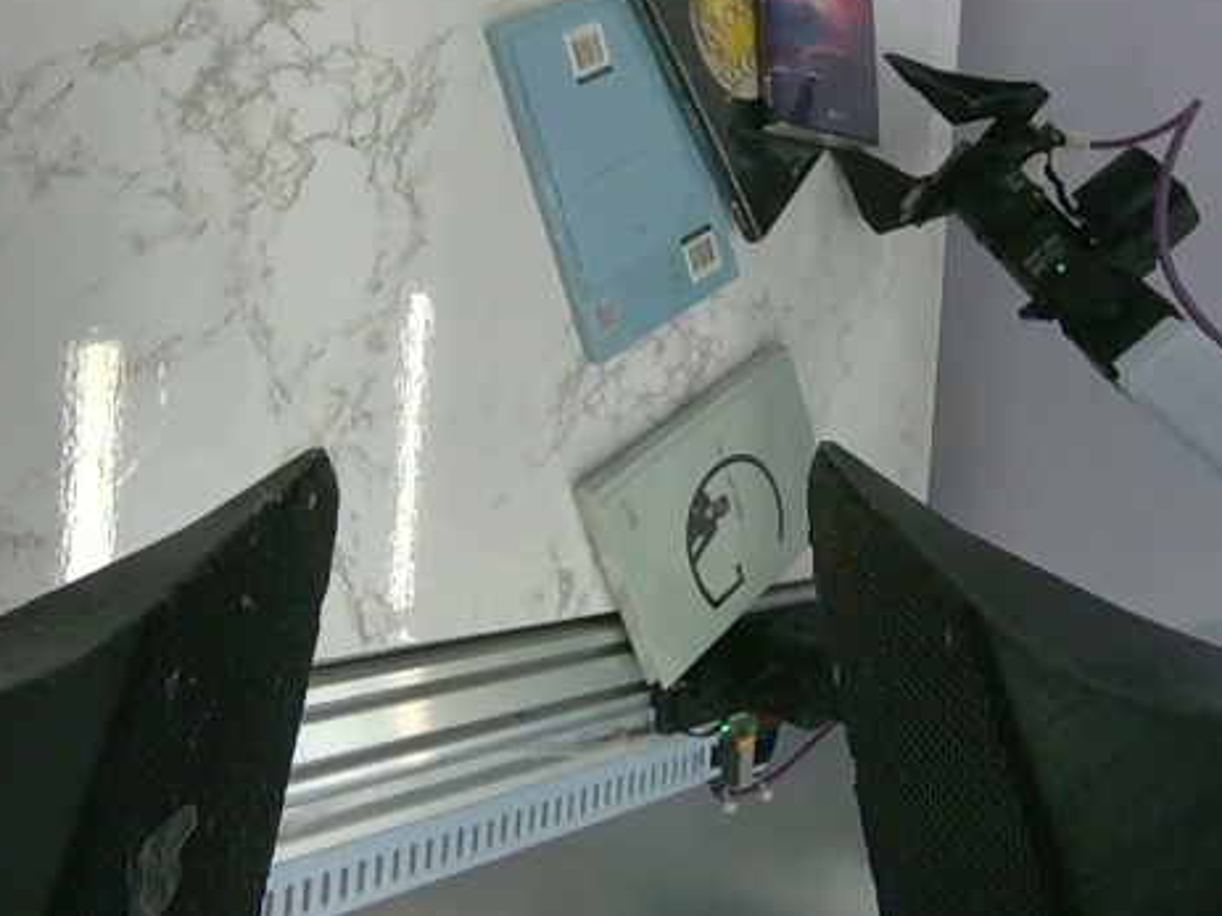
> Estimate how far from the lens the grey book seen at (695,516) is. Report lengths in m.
Its depth is about 0.703 m.
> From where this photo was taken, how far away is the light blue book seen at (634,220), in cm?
Approximately 66.6 cm.
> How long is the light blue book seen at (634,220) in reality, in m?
About 0.212 m.
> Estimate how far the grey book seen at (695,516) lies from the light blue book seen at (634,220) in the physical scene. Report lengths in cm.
roughly 20.5 cm
